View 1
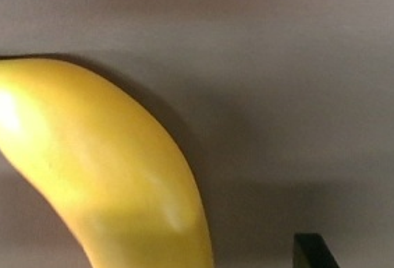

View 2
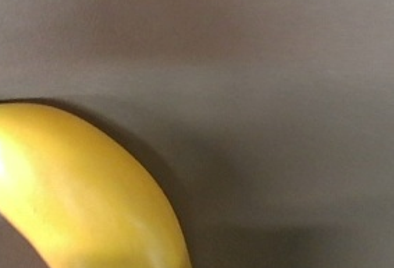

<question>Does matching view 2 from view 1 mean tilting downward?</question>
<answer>no</answer>
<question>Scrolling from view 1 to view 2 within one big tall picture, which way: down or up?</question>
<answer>up</answer>
